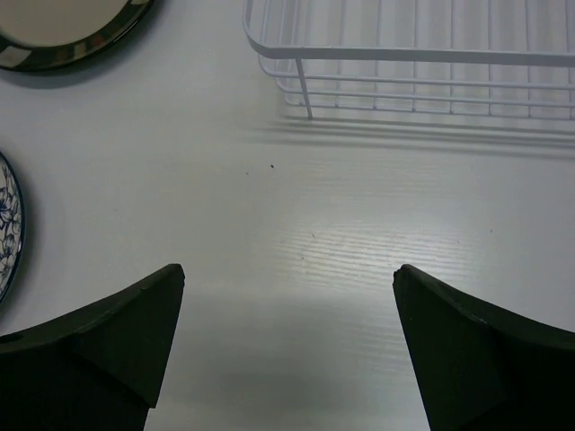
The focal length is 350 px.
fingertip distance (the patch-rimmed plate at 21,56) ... 33.6cm
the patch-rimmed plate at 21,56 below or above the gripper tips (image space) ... above
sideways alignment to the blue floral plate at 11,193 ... left by 23.5cm
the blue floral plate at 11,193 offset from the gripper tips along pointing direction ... 13.1cm
